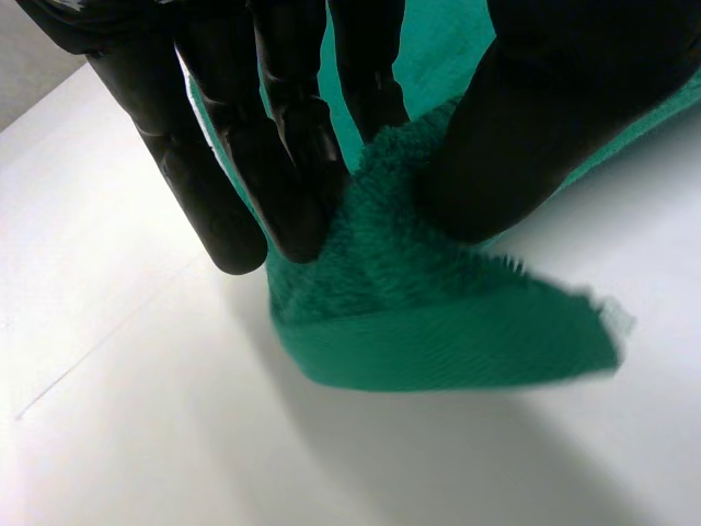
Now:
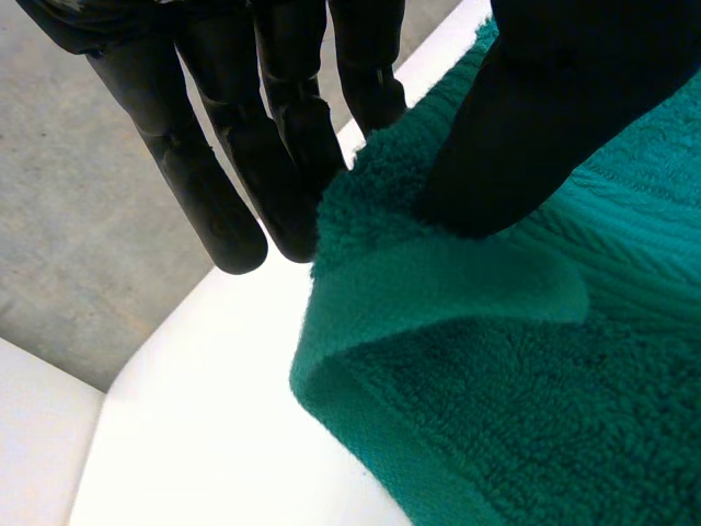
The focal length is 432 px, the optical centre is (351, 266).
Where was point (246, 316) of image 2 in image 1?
[100, 112]
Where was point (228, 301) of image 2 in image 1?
[83, 103]
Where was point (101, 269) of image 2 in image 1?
out of view
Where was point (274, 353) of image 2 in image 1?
[120, 130]
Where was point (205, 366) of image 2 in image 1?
[66, 142]
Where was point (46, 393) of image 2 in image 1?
out of view
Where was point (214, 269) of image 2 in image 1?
[67, 79]
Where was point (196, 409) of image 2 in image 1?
[61, 164]
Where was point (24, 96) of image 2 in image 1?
out of view
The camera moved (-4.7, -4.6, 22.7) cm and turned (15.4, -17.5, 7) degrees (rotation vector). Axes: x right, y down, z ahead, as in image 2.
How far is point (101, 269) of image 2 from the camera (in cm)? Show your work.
In image 1: out of view, so can't triangulate
Depth ≈ 48.6 cm
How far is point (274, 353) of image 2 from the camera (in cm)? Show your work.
In image 1: (120, 130)
Lens distortion: small
Without the rotation = (120, 130) rotated by (-15.4, 17.5, -7) degrees = (269, 276)
Disparity in y = 276 − 353 = -77 px
Pixels from centre = 276 − 266 = 10 px
Depth = (focal length × move down − pixels from centre × move ahead) / disparity = (432 × (-4.6) − 10 × 22.7) / (-77) = (-1987.2 − 227) / (-77) = -2214.2 / (-77) = 28.8 cm
